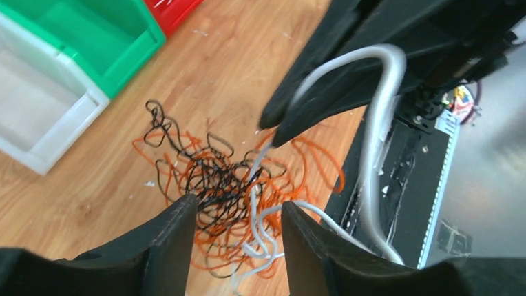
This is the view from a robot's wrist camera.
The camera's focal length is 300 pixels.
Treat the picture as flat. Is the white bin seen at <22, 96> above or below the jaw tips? above
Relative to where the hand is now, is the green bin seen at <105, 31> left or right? left
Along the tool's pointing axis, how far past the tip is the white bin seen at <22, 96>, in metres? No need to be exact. around 0.23m
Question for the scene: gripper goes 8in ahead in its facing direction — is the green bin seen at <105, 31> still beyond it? yes
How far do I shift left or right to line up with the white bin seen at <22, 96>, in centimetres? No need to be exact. 29cm to the left
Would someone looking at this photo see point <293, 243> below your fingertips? yes
